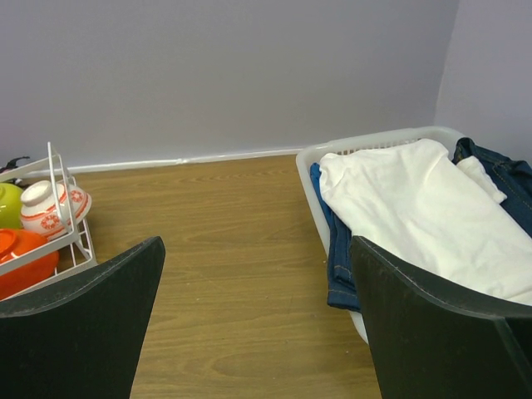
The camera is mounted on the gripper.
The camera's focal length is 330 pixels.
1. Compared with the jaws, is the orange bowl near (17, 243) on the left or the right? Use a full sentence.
In the photo, the orange bowl near (17, 243) is found to the left of the gripper.
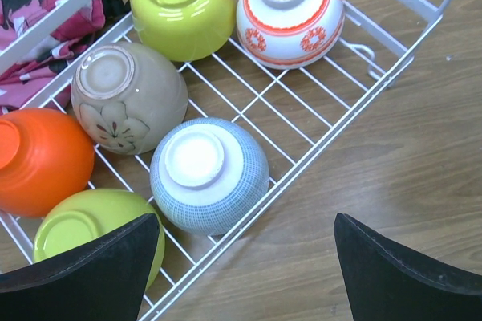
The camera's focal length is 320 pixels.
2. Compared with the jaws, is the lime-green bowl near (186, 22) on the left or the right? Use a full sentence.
In the photo, the lime-green bowl near (186, 22) is found to the left of the gripper.
